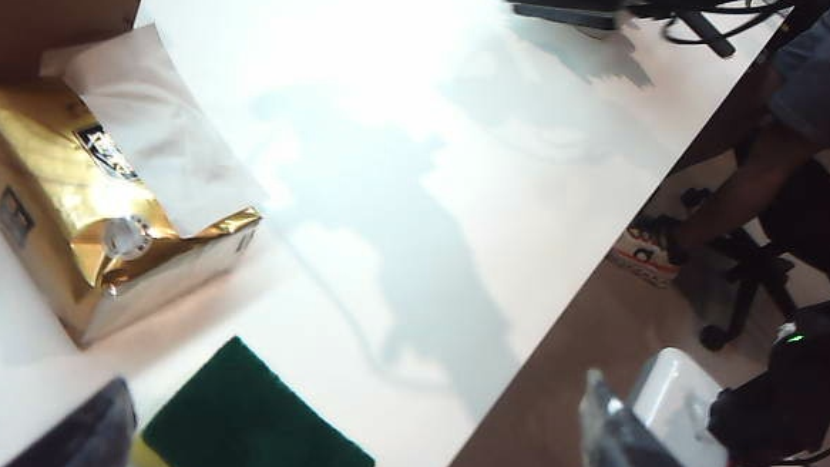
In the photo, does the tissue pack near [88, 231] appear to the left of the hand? yes
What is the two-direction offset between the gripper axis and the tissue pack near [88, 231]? 15.2cm left, 11.0cm down
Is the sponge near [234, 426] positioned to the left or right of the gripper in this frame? left
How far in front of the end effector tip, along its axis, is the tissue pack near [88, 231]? 18.8cm
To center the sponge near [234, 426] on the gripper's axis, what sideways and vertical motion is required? 8.3cm left, 19.7cm down
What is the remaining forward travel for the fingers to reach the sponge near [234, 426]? 14.7cm
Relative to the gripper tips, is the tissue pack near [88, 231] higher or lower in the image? higher
